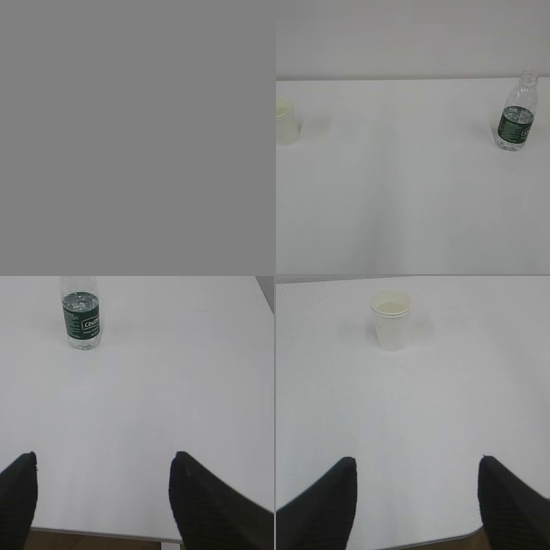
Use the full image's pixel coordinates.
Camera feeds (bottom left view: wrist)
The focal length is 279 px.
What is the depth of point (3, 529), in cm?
8.4
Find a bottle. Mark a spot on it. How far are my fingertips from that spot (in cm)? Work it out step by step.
Where the fingertips would meet: pixel (101, 461), depth ≈ 12.1 cm
Bottle: pixel (81, 319), depth ≈ 44.6 cm
Ahead = object depth − fingertip depth = 44.6 − 12.1 = 32.5 cm
Right of the fingertips ≈ -3.5 cm
Down from the fingertips ≈ -15.9 cm
Straight-line distance = √(ahead² + right² + down²) = √(32.5² + (-3.5)² + (-15.9)²) = 36.3 cm
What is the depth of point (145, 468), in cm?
36.0
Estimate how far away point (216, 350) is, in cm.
49.1
